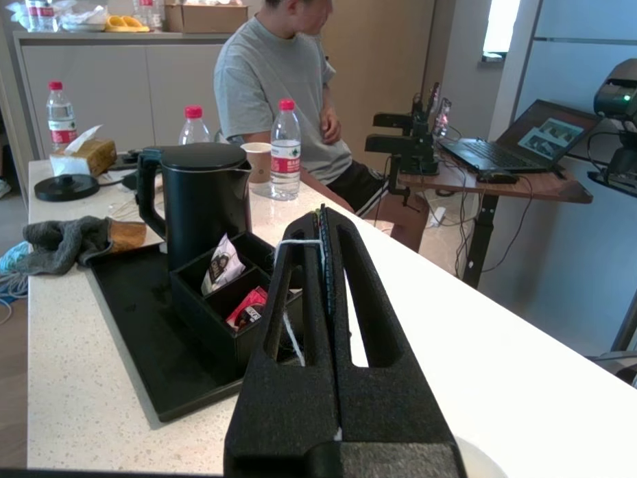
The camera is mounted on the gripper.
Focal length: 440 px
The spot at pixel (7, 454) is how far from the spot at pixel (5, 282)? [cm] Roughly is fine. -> 112 cm
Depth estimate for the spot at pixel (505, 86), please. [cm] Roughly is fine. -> 184 cm
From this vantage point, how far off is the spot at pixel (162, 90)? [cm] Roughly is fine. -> 214 cm
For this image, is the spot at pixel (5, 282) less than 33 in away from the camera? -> no
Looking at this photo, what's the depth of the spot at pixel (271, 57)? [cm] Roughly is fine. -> 128 cm
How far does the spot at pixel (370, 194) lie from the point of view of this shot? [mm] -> 1568 mm
